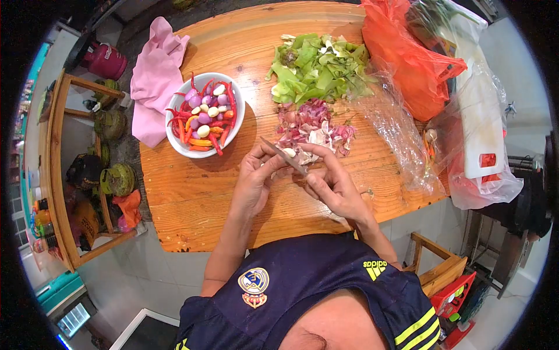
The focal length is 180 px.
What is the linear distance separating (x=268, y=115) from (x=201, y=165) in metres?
0.167

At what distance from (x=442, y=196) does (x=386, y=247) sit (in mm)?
247

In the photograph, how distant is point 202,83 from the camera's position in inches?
10.67

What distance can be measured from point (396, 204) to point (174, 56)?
2.035ft

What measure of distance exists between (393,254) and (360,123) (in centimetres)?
28.8

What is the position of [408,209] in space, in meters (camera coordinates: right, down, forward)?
(0.299, 0.079, 0.347)

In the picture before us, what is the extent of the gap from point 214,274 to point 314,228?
0.735 feet

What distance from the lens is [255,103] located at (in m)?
0.326

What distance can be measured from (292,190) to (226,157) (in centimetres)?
14.1

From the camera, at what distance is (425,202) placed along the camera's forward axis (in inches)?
13.56

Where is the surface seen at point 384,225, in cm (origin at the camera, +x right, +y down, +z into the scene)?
(73.2, 35.7, 110.7)

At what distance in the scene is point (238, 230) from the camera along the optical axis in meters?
0.280

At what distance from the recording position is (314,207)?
1.137 feet

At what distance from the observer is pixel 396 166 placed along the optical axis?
0.341m

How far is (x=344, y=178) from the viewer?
24.9 cm

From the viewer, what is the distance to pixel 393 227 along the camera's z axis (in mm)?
1145

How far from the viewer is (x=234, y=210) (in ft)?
0.865

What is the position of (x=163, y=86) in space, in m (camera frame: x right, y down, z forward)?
(-0.277, -0.208, 0.308)
